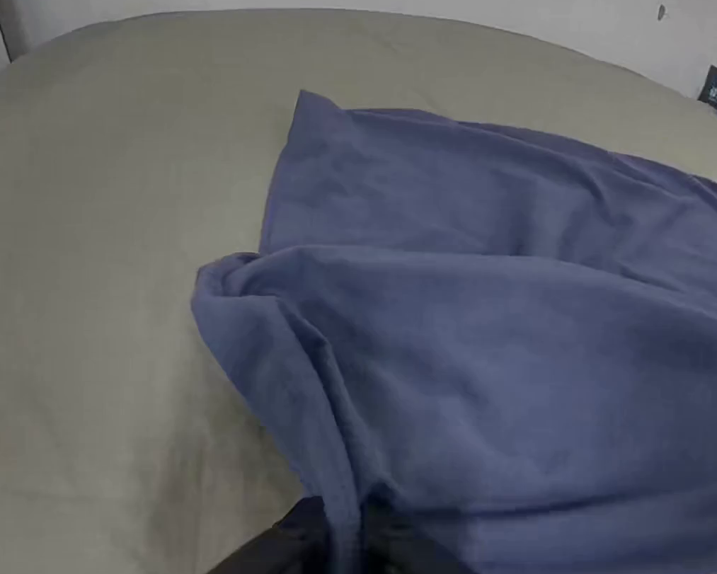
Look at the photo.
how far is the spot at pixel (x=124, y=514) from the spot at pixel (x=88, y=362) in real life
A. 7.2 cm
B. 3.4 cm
A
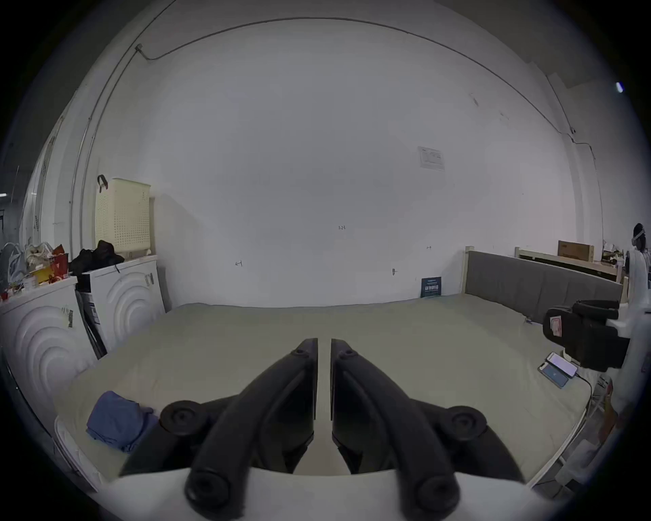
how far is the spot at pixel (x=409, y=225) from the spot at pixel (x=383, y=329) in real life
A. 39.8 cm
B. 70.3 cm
B
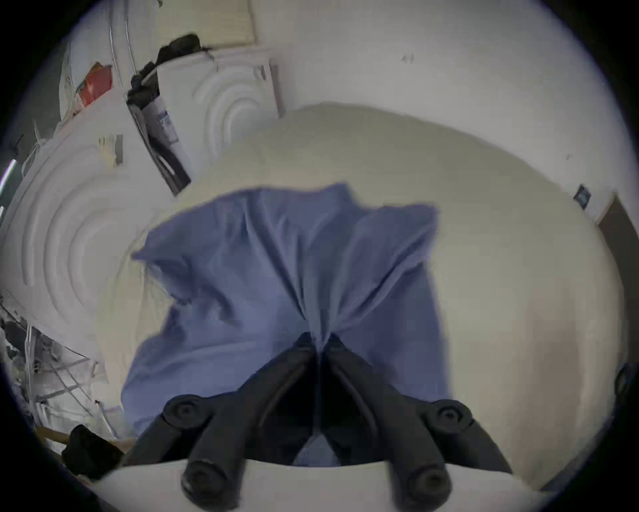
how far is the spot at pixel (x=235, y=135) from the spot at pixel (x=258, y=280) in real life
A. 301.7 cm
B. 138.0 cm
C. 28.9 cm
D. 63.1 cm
D
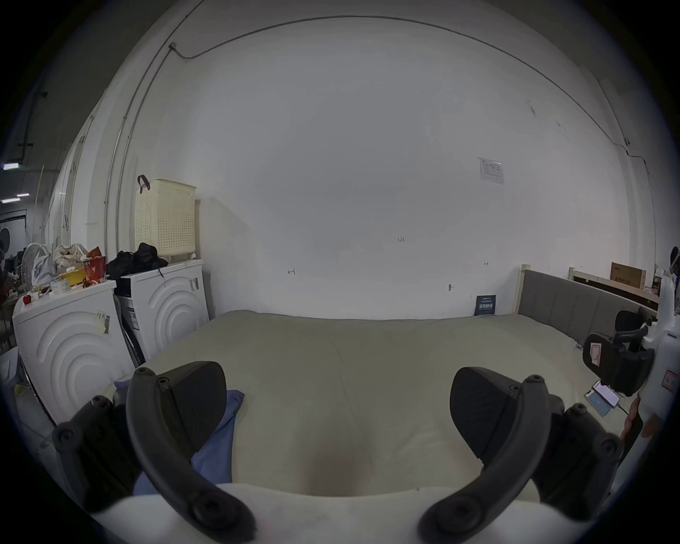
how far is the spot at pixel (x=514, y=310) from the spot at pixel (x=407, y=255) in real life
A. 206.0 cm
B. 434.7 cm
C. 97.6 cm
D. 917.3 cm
C
